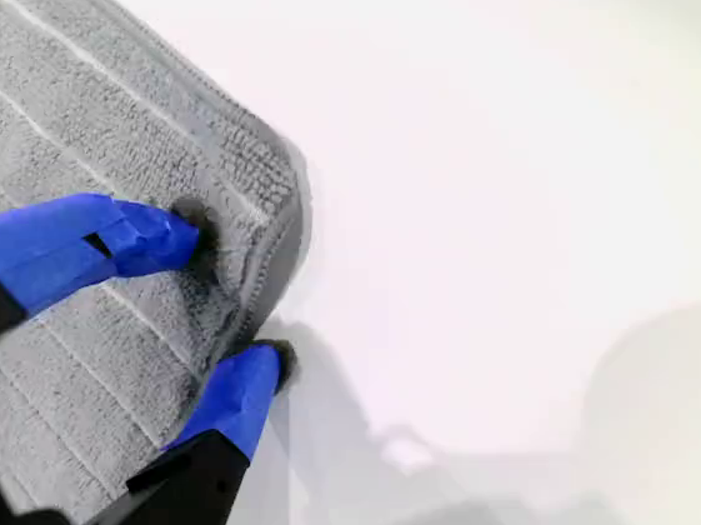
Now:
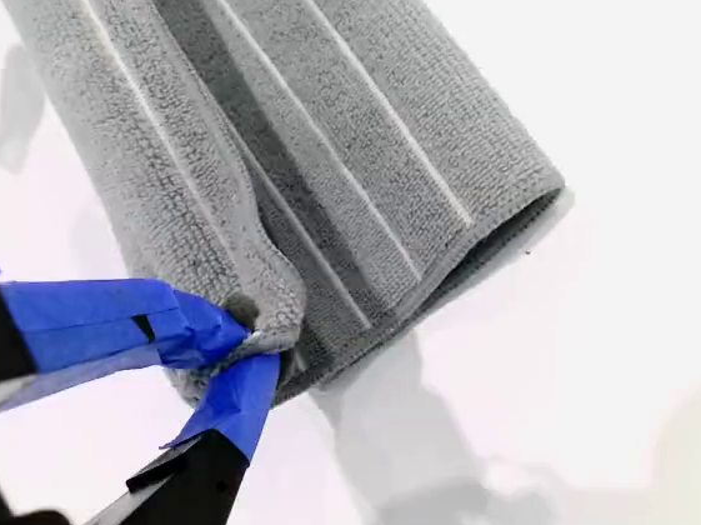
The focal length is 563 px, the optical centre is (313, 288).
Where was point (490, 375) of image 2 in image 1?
out of view
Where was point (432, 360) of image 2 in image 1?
out of view
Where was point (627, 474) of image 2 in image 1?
out of view
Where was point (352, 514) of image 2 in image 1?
out of view
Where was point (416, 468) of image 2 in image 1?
out of view
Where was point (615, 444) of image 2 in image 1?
out of view
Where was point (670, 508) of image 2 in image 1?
out of view
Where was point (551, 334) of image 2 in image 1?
out of view
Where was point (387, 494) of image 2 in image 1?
out of view
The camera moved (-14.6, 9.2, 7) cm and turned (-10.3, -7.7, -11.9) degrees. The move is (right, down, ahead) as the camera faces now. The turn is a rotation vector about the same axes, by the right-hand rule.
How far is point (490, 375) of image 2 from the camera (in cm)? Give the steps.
Same point in image 1: out of view, so can't triangulate
Depth by eye ≈ 17.0 cm
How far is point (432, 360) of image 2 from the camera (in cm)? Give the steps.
Same point in image 1: out of view, so can't triangulate
Depth by eye ≈ 18.1 cm
